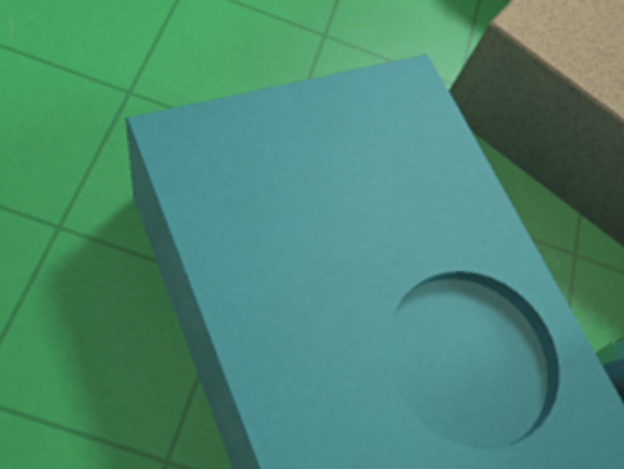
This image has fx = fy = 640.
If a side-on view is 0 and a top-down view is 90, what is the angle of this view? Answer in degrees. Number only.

61

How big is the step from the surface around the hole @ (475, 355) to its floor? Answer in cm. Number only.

0.5

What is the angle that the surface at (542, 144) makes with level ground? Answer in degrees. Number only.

90

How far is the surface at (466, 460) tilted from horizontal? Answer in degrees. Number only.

0

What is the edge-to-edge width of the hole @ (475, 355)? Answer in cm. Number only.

4.4

